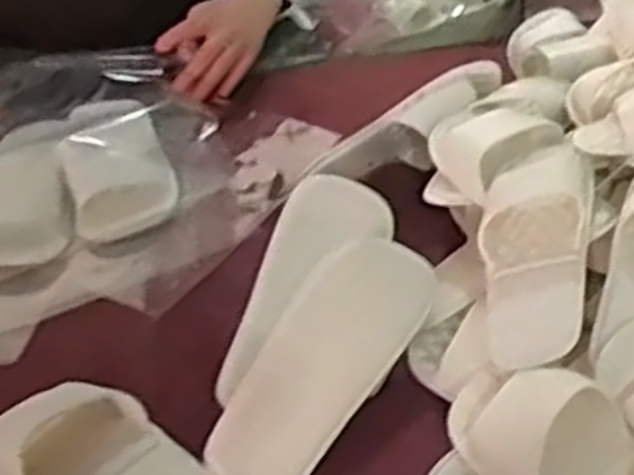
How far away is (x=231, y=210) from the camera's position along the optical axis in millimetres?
984

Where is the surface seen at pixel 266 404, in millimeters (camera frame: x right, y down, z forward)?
(-32, 124, 743)

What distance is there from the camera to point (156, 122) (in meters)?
1.11

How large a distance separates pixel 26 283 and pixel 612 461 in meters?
0.57

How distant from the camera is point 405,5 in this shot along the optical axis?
1.28 metres

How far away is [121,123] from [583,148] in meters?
0.52

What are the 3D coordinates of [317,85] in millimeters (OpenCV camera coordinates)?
(5, -182, 1169)

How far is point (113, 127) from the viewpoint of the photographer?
1072 millimetres

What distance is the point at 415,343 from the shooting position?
80.7 cm

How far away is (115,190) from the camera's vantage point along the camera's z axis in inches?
39.07

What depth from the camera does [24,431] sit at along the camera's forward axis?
818mm

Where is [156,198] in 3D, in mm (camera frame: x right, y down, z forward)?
(-145, -39, 990)

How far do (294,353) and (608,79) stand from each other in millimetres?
405

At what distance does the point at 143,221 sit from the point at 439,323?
32.9 centimetres

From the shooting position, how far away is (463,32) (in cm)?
119.5

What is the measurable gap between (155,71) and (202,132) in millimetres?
129

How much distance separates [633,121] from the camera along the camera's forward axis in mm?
773

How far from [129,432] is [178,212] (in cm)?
26.2
